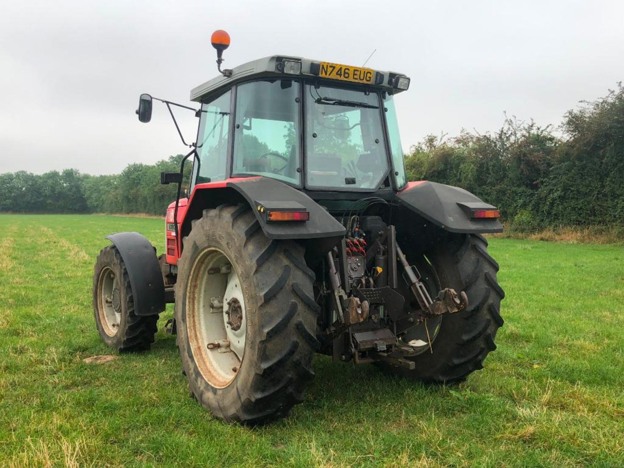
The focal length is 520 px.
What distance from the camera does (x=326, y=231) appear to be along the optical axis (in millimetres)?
3090

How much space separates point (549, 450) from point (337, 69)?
290 cm

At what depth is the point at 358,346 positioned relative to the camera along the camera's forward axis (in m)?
3.54

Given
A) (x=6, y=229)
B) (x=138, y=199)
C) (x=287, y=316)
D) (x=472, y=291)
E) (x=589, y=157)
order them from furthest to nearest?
(x=138, y=199) > (x=6, y=229) > (x=589, y=157) > (x=472, y=291) > (x=287, y=316)

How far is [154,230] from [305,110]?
24.3 metres

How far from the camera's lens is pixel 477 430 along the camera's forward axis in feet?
10.9

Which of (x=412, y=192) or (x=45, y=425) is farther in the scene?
(x=412, y=192)

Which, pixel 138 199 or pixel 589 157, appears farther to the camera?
pixel 138 199

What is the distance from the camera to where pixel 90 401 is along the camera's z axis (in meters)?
3.76

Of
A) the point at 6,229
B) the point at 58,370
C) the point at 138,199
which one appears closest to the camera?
the point at 58,370

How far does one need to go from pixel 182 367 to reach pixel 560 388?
9.88 ft

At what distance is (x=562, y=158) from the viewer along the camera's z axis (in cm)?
1867

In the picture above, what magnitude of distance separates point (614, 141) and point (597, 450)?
16.9 meters

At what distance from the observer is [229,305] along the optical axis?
3.76 m

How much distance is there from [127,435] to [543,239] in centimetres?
1834

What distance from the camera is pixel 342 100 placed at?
4.06m

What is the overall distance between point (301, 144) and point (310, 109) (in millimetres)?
293

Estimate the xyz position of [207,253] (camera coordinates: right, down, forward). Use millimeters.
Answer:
(-759, 145, 3736)

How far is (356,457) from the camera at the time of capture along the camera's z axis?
2926mm

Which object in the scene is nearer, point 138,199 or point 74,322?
point 74,322

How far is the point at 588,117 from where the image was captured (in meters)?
17.6

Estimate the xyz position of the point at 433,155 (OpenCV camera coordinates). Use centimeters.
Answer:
(545, -350, 2309)

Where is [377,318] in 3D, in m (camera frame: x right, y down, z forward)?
(0.48, 0.62, 3.75)
